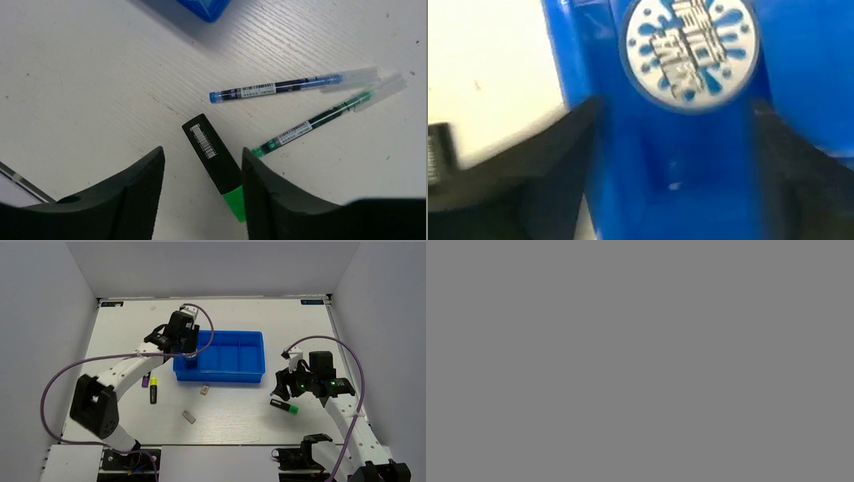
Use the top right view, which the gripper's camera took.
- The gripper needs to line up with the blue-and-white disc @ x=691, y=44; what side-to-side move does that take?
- right: 0.5cm
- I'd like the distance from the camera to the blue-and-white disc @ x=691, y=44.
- ~21.5cm
